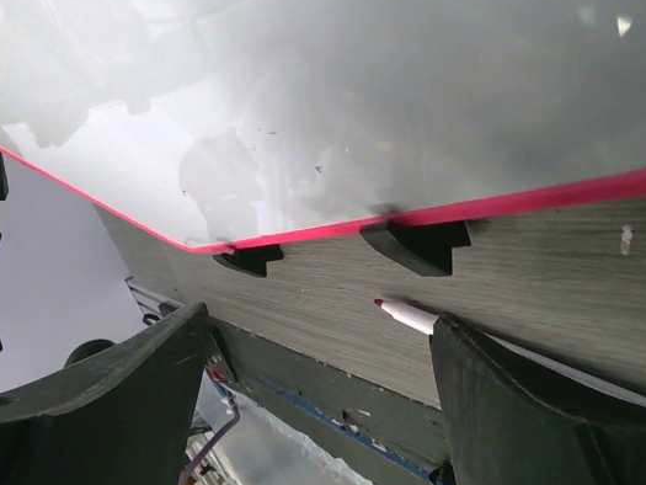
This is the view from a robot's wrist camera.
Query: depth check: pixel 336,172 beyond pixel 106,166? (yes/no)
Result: no
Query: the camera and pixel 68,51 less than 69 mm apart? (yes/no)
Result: no
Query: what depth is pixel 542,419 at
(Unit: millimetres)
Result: around 73 mm
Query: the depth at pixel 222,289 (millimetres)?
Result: around 416 mm
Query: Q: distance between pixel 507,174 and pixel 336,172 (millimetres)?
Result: around 48 mm
